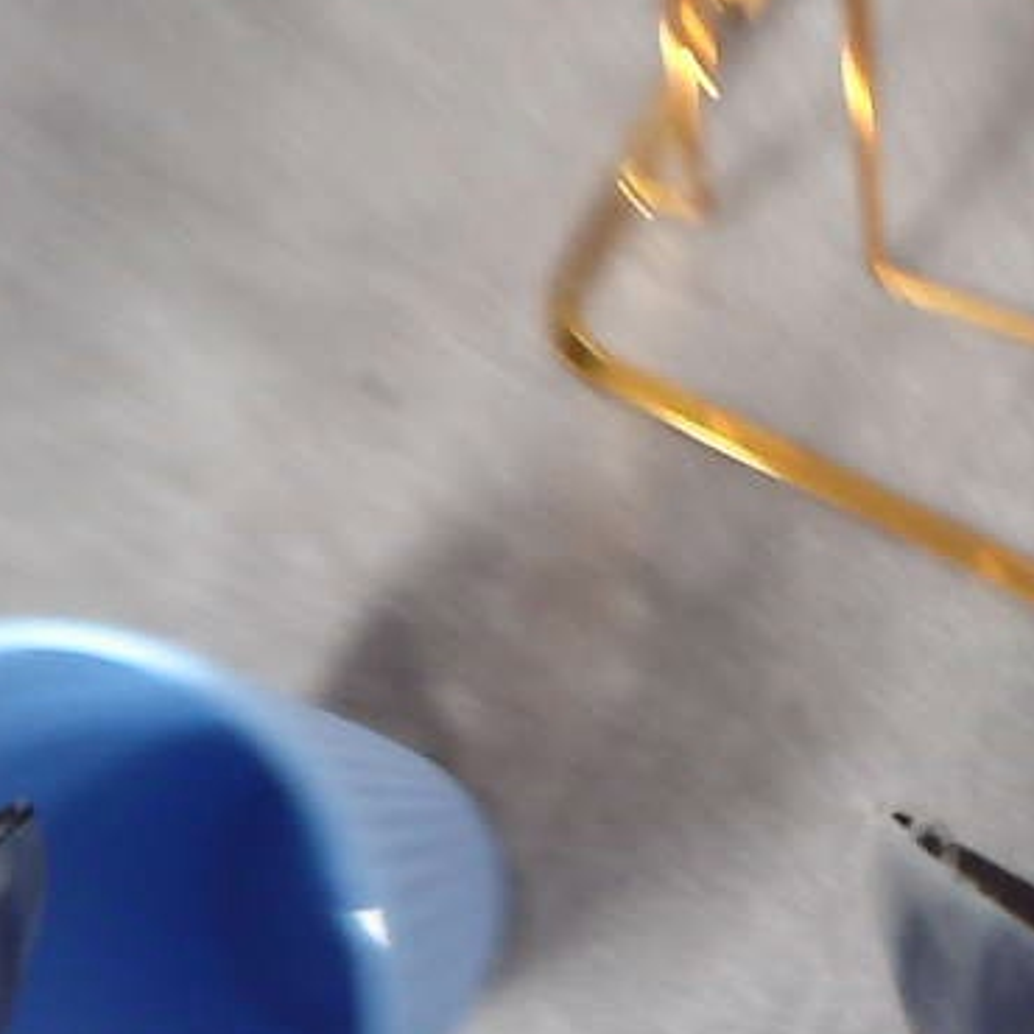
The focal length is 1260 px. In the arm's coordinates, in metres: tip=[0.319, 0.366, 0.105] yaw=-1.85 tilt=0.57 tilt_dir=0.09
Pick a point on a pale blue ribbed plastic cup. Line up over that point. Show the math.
Pale blue ribbed plastic cup: at (275, 915)
Spot straight below the gripper: (586, 825)
Gap right in the picture ≈ -0.055 m
Gap up in the picture ≈ -0.017 m
Picture right, in the arm's axes = (cos(yaw), sin(yaw)) = (cos(-1.85), sin(-1.85)) = (-0.276, -0.961)
Picture up, in the arm's axes = (-sin(yaw), cos(yaw)) = (0.961, -0.276)
Move = gap right · picture right + gap up · picture up = -0.055 · (-0.276, -0.961) + (-0.017) · (0.961, -0.276) = (-0.001, 0.058) m
Goal = tip + move = (0.319, 0.366) + (-0.001, 0.058) = (0.318, 0.424) m
Distance to move = √((-0.001)² + 0.058²) = 0.058 m
Lined up already (within 0.02 m)? 0.058 ≥ 0.02, so no
